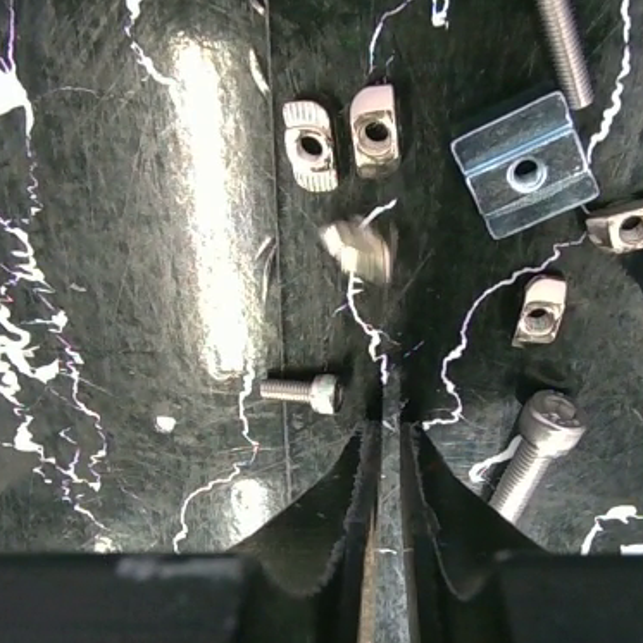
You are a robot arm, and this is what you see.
hand lateral shift for the round-headed screw @ x=323, y=395: Left 0.5 in.
sideways offset of the long screw @ x=574, y=81 from fingertips: Right 1.2 in.
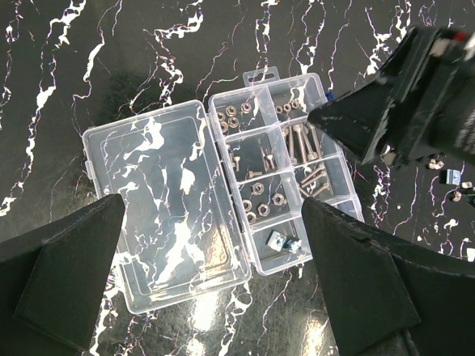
hand lateral shift for the box @ x=186, y=246: Left 1.3 in.
